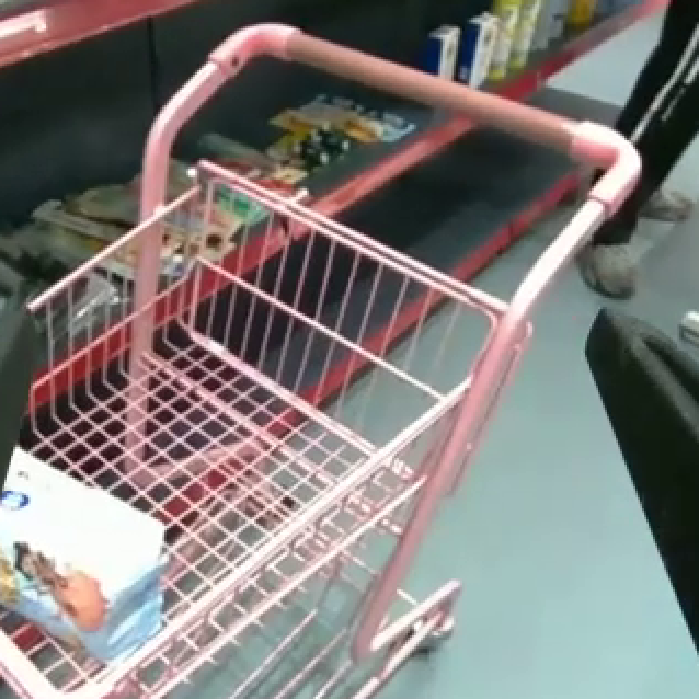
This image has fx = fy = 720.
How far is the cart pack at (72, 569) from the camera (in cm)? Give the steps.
Actual size ≈ 11.4 cm
Endpoints: (43, 627), (109, 496)
Apparent size = √((109 − 43)² + (627 − 496)²) = 147 px
Distance = focal length × actual size ÷ apparent size = 720 × 11.4 ÷ 147 = 55.8 cm
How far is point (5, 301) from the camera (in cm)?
92.3
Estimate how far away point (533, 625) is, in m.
1.230
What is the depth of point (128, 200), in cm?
112.3
